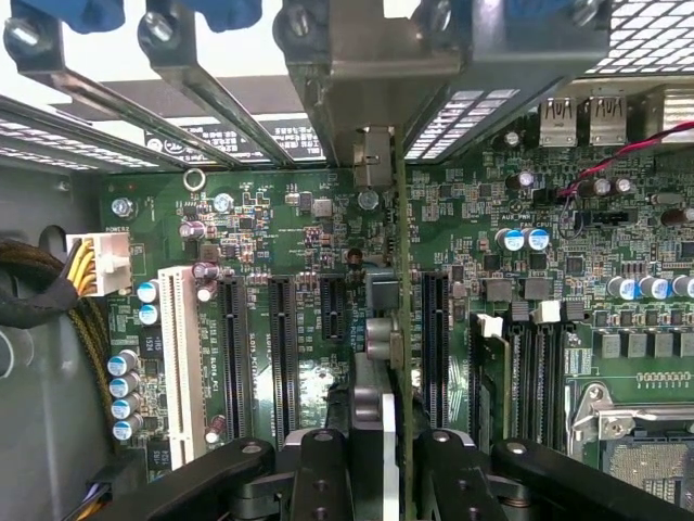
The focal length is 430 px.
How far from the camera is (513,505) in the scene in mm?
92

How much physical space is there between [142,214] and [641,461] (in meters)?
0.230

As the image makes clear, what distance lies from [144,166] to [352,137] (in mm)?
84

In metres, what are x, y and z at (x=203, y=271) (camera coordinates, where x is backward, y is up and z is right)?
(-0.167, -0.002, -0.056)

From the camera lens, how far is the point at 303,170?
171 mm

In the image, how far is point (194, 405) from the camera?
0.560 feet

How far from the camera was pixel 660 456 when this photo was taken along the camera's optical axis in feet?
0.577

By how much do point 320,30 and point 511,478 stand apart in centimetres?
9.6

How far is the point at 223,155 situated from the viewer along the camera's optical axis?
14.8 centimetres

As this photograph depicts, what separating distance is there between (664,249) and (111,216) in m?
0.224

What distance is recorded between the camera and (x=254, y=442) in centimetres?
10.0

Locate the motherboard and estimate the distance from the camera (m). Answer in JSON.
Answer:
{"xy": [325, 233], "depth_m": 0.172}

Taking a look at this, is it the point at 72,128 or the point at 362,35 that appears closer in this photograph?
the point at 362,35

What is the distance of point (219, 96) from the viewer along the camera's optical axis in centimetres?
8.1

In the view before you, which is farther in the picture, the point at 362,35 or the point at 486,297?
the point at 486,297

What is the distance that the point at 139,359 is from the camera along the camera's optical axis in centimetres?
17.7

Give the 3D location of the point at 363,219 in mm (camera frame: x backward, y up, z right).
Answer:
(-172, 18, 7)

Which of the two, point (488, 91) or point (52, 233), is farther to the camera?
point (52, 233)
